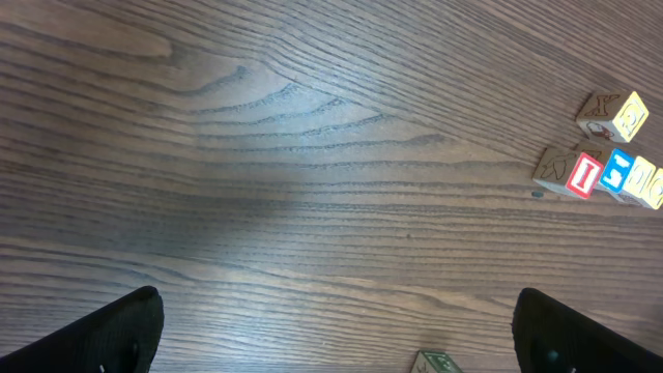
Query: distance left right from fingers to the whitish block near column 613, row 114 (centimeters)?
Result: Right: 21.7 cm.
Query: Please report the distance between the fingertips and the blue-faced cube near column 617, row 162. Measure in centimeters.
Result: 29.2 cm.
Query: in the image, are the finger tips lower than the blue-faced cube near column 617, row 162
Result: Yes.
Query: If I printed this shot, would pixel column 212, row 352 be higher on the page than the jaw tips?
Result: No.
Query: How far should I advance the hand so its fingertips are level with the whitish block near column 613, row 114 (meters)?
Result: 0.186 m.
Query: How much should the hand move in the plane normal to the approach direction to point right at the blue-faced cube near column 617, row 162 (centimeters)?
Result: Right: 22.9 cm; down: 2.7 cm.
